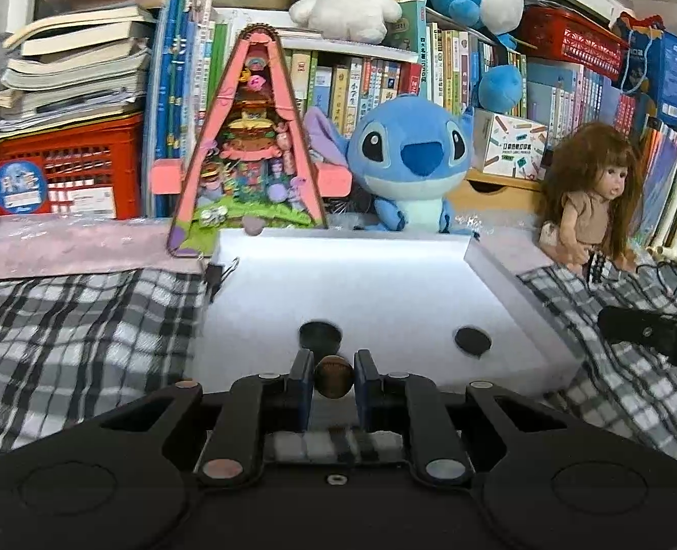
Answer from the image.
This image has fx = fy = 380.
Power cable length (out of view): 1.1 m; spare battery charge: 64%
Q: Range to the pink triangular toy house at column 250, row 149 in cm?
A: 36.0cm
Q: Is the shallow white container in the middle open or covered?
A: Open
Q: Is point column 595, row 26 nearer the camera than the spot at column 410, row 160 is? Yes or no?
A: no
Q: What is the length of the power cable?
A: The power cable is 1.1 m long.
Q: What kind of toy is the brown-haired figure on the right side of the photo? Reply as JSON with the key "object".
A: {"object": "doll"}
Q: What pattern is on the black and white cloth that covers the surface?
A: Plaid
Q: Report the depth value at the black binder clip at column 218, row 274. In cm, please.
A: 30.5cm
